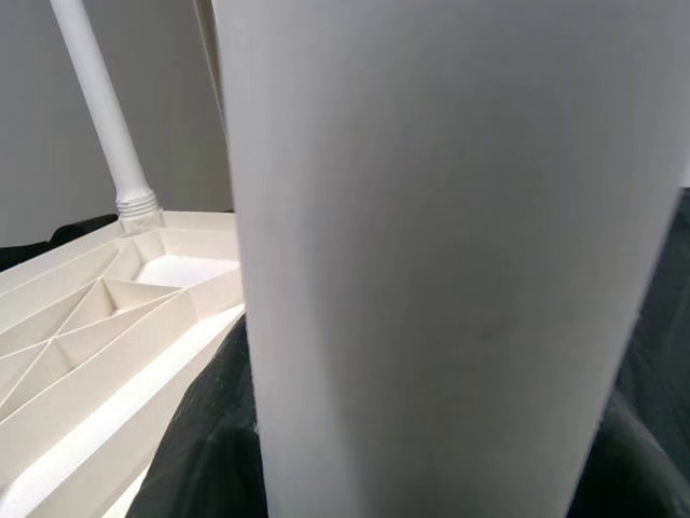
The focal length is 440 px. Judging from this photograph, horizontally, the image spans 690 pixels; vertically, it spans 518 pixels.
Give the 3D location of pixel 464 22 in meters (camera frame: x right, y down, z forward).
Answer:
(0.011, -0.021, 0.040)

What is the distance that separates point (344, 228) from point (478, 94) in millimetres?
19

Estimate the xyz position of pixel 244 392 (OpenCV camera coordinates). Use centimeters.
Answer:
(-1.5, 2.0, 6.4)

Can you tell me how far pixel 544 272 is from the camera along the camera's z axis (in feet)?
0.160

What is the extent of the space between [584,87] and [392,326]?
3.2 centimetres

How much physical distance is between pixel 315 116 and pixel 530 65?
2.1cm

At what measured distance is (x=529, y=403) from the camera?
0.181ft

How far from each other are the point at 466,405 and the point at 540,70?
39 mm

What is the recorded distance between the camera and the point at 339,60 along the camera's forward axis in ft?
0.139

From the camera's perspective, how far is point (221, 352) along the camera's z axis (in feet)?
0.240

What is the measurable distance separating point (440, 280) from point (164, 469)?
0.043 meters

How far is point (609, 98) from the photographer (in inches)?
1.70

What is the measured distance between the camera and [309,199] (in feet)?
0.157

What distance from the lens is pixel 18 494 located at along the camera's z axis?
0.205 metres

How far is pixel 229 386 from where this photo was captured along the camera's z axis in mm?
64

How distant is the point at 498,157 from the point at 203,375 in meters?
0.053

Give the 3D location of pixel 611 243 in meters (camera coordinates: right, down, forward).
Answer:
(0.030, -0.001, 0.049)

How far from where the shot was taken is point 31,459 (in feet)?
0.728
